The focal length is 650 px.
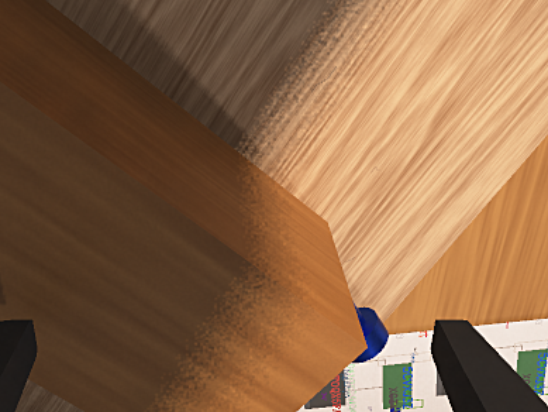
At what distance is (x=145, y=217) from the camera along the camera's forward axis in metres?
0.143

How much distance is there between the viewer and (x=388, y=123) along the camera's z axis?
0.213 m

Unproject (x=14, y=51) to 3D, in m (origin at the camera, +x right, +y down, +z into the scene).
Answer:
(-0.059, -0.035, 0.145)

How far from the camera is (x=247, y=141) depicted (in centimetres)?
21.2

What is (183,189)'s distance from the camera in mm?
155

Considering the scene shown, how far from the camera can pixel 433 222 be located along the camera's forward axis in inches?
9.01

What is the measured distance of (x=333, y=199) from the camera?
22.3 cm

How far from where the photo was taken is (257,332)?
15.8 cm

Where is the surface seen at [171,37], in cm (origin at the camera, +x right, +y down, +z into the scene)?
(-3.1, -5.1, 19.6)

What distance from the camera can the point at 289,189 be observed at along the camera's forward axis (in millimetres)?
220

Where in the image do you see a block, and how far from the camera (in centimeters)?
(73, 222), 14.2 centimeters

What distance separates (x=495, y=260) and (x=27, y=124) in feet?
0.566
